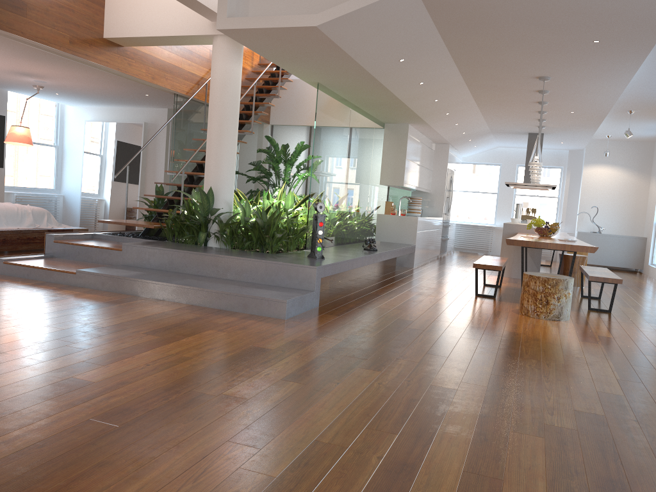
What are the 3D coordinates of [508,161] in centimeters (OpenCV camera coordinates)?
(424, -199, 1332)

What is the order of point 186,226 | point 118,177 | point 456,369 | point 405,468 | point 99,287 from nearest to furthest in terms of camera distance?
point 405,468 < point 456,369 < point 99,287 < point 186,226 < point 118,177

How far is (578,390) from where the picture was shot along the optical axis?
3186 mm

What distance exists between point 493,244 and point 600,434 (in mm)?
11336

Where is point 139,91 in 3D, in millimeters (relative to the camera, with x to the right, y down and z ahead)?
(-2789, -2287, 8399)

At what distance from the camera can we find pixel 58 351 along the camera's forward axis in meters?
3.15

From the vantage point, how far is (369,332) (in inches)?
166

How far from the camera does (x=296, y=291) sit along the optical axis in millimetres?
4911

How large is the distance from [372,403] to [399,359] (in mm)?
859

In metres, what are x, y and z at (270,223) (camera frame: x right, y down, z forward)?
(-0.59, -0.23, 5.82)

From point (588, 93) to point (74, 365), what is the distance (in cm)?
658

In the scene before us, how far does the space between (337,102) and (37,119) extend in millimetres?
6320

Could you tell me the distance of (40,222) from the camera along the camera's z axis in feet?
25.5

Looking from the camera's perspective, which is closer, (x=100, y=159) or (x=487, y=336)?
(x=487, y=336)

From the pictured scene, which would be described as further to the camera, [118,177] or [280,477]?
[118,177]

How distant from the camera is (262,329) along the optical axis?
13.3 ft

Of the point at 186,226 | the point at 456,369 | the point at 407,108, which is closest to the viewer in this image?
the point at 456,369

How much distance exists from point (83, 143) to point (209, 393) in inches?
359

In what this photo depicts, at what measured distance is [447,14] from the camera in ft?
15.1

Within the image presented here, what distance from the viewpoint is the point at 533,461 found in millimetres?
2208

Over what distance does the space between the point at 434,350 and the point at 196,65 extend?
5.97 metres

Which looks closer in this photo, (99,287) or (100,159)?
(99,287)

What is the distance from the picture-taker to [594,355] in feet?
13.3
